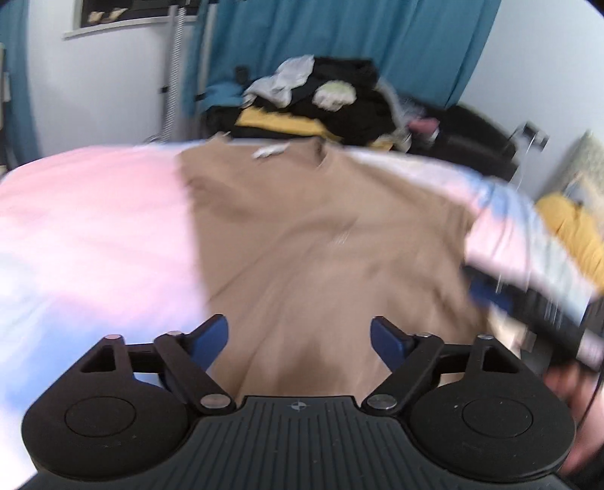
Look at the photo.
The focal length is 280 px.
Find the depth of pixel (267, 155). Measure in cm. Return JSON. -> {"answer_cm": 43.6}
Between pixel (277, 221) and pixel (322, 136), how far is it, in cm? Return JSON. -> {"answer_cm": 80.1}
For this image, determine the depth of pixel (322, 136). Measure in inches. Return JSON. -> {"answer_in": 39.9}
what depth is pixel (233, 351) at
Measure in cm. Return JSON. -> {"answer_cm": 23.1}
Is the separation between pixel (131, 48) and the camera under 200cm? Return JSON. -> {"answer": true}
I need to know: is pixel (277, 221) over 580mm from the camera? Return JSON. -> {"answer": false}
